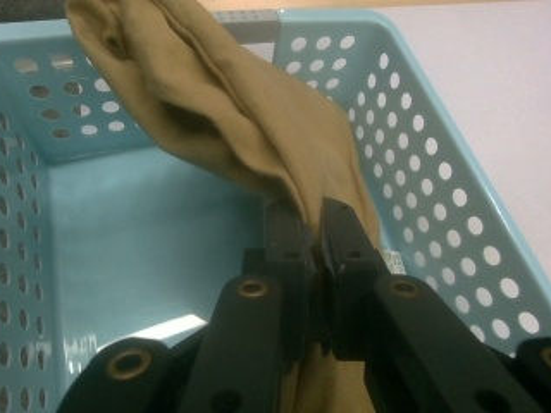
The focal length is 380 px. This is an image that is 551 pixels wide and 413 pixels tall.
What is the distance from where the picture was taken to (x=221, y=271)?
213 mm

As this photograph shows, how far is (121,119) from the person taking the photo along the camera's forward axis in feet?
0.702

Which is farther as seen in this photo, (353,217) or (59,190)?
(59,190)

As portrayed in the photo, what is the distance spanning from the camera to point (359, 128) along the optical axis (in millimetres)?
246

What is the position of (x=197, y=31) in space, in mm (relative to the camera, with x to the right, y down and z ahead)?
(-21, -46, 98)

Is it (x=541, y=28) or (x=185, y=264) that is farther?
(x=541, y=28)

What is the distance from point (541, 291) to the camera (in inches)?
5.86

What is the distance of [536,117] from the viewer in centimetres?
32.3

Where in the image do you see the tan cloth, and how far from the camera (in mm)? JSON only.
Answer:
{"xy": [250, 129], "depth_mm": 100}

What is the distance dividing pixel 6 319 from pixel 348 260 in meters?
0.135

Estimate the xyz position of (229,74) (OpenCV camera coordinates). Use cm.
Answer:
(-1.2, -3.5, 9.9)

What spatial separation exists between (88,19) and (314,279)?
95 mm

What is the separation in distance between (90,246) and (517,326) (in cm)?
21.3

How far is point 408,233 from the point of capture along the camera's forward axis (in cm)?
21.6

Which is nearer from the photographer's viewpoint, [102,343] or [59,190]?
[102,343]

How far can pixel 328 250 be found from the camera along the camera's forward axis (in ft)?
0.286

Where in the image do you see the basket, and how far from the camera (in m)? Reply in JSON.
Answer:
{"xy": [0, 258], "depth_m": 0.143}

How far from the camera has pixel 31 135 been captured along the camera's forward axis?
19.9cm

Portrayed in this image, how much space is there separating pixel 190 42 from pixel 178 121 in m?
0.022
